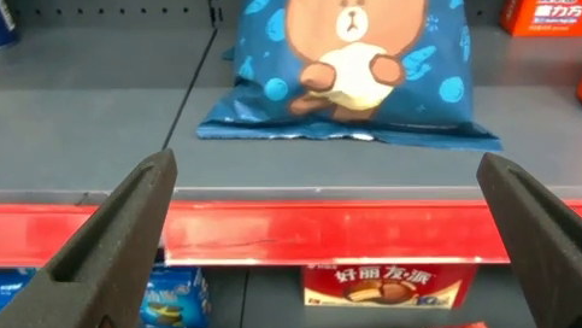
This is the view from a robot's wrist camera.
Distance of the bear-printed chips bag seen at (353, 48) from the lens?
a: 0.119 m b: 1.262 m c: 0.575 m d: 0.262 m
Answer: d
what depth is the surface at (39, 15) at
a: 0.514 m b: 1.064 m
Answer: a
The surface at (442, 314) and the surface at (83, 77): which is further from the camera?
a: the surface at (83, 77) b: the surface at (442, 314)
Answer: b
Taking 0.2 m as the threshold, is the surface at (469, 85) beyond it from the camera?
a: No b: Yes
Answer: b
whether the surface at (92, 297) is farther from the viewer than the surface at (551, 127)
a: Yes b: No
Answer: b
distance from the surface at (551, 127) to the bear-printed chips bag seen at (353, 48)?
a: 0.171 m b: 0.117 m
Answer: a
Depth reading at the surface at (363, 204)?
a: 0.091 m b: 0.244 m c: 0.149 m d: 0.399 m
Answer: b
